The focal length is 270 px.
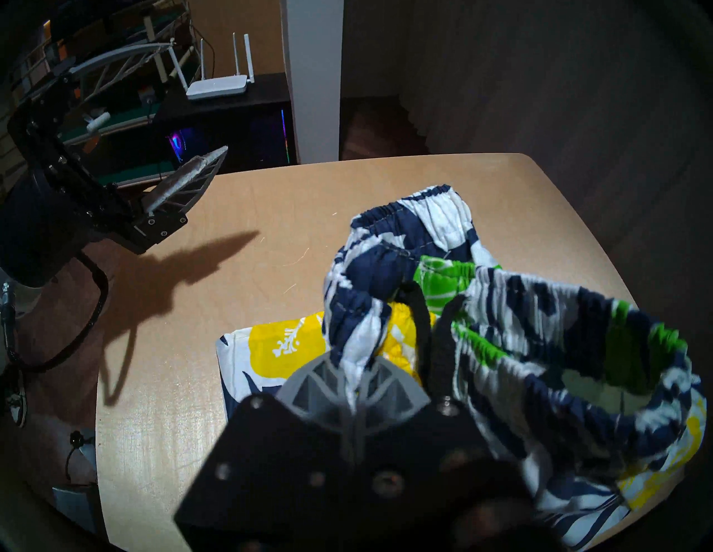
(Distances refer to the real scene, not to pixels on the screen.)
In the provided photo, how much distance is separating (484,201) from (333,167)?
210 mm

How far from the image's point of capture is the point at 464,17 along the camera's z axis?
3.351 feet

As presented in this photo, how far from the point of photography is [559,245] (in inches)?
12.53

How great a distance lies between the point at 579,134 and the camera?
0.70 meters

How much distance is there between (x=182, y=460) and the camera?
0.18m

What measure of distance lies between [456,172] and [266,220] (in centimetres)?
27.1

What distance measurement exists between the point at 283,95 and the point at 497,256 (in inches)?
33.43

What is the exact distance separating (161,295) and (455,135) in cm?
149.7

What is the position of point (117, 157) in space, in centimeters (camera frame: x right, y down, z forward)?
(-108.0, -53.8, 105.6)

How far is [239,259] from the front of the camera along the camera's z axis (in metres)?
0.28

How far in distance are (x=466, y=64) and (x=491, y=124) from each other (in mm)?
354

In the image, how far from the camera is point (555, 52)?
0.68 metres

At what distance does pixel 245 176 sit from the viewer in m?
0.35

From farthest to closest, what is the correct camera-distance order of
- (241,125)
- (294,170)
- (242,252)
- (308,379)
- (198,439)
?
(241,125), (294,170), (242,252), (198,439), (308,379)

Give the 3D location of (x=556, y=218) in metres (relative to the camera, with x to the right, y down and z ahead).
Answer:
(0.282, -0.077, 0.344)

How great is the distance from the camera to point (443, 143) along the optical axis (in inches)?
57.29

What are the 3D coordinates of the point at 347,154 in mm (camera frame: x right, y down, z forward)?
(-28, -708, 1566)

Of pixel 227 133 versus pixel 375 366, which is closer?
pixel 375 366

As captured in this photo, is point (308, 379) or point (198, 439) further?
point (198, 439)

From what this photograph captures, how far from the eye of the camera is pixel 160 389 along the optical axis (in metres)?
0.20

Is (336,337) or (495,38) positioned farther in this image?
(495,38)

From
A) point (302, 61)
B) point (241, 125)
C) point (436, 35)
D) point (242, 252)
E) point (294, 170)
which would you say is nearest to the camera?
point (242, 252)

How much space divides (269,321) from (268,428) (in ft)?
0.62
